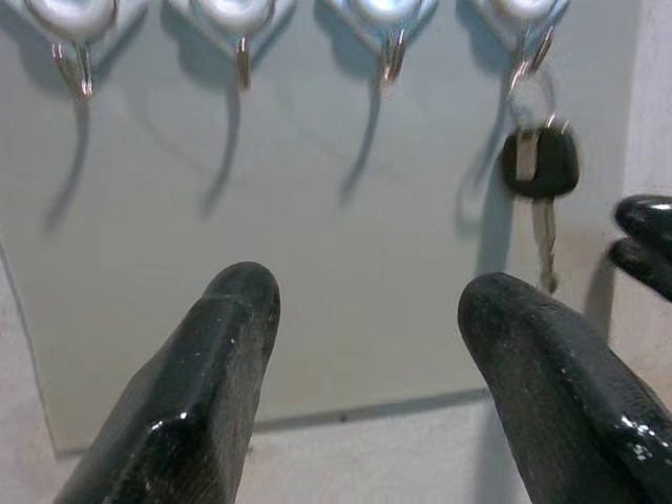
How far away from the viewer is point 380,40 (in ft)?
0.593

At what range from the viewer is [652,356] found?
251mm

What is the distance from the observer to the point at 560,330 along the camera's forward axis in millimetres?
69

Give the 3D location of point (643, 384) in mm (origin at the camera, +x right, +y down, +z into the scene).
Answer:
(44, 19, 61)

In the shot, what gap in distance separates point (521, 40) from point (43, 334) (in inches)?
10.02

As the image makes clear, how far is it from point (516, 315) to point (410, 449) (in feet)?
0.635

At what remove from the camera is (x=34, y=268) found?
7.22 inches

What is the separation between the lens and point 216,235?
0.626 ft

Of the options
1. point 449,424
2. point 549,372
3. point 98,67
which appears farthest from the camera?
point 449,424

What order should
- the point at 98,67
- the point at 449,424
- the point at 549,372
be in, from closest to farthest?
the point at 549,372 → the point at 98,67 → the point at 449,424

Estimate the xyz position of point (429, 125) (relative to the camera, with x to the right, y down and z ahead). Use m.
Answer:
(0.041, -0.057, 0.193)

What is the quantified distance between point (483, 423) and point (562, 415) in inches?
8.05

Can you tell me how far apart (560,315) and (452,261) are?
139 mm

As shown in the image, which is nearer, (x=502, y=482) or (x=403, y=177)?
(x=403, y=177)

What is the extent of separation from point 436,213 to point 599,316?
117 millimetres

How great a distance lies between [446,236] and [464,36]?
90 millimetres

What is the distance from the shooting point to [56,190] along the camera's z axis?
177 mm

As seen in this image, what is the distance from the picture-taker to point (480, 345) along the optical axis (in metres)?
0.093

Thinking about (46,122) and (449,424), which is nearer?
(46,122)

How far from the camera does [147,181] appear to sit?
18.1cm

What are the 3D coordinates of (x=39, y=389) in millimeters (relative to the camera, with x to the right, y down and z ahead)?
(-143, 65, 199)

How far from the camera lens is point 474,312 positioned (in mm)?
96

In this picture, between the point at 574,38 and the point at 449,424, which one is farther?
the point at 449,424
